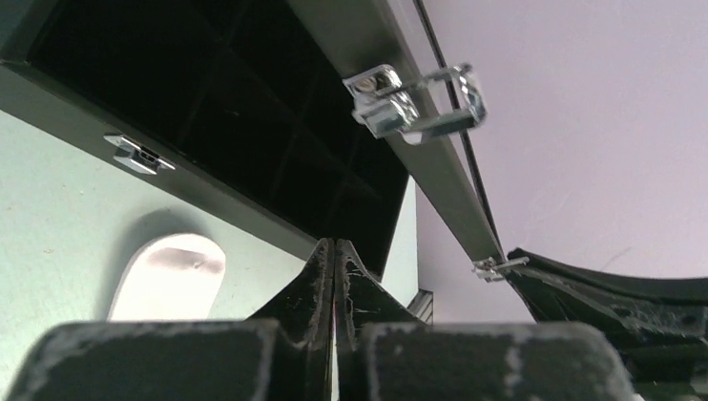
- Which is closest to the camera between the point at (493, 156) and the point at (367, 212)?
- the point at (367, 212)
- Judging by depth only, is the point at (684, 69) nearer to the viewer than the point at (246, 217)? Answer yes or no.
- no
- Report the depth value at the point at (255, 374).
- approximately 0.032 metres
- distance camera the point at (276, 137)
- approximately 0.294 metres
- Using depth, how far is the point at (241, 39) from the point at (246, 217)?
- approximately 0.117 metres
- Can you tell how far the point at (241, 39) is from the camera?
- approximately 0.250 metres
